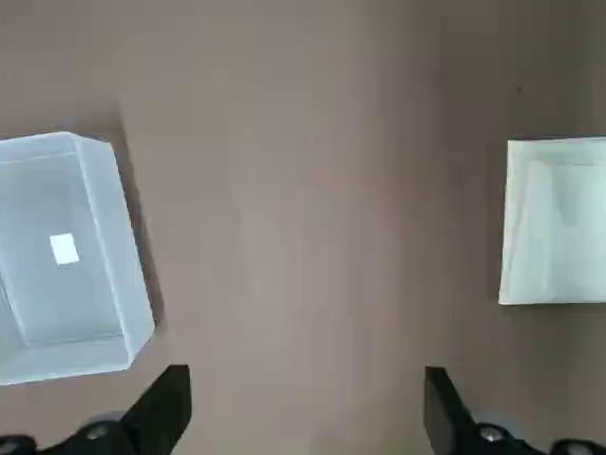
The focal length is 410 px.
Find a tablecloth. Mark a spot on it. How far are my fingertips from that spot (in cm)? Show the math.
Where the fingertips would meet: pixel (309, 374), depth ≈ 15.6 cm
Tablecloth: pixel (586, 217), depth ≈ 61.1 cm
Forward = object depth − fingertip depth = 61.1 − 15.6 = 45.5 cm
Right of the fingertips ≈ 39.2 cm
Down from the fingertips ≈ -8.6 cm
Straight-line distance = √(forward² + right² + down²) = √(45.5² + 39.2² + (-8.6)²) = 60.7 cm
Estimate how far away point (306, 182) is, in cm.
60.8
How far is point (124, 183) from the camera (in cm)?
61.0
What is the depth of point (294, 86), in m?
0.58
